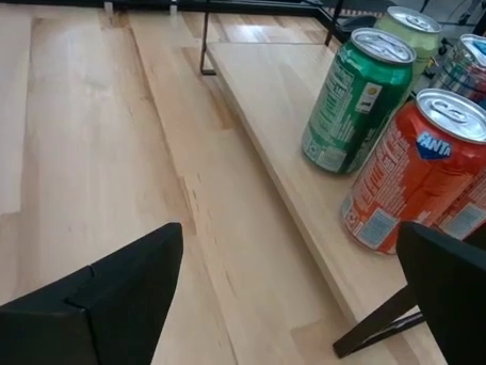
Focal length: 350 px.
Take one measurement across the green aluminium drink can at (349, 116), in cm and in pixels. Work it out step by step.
Actual size ≈ 12.7 cm
Edges: (325, 168), (389, 33)
Apparent size = √((389 − 325)² + (168 − 33)²) = 149 px
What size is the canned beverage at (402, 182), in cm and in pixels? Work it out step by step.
Actual size ≈ 12.7 cm
Edges: (356, 237), (472, 102)
Apparent size = √((472 − 356)² + (237 − 102)²) = 178 px
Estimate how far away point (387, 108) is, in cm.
27.8
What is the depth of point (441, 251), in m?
0.08
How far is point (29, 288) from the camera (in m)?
0.25
